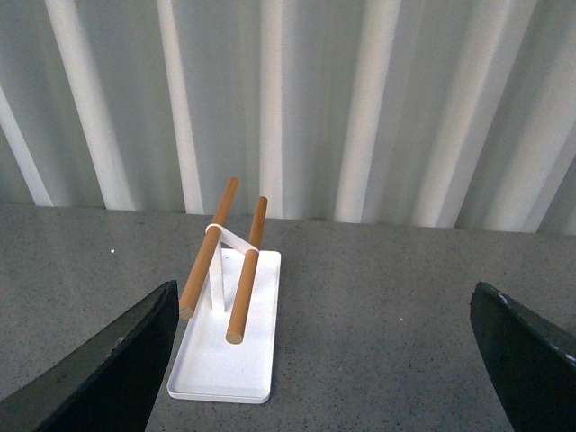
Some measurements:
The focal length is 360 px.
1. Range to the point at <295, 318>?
18.5 inches, roughly.
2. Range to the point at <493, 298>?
3.5 inches, roughly.
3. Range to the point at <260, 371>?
15.7 inches, roughly.
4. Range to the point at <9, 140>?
24.1 inches, roughly.
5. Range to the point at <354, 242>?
24.9 inches, roughly.
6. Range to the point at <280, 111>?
22.2 inches, roughly.
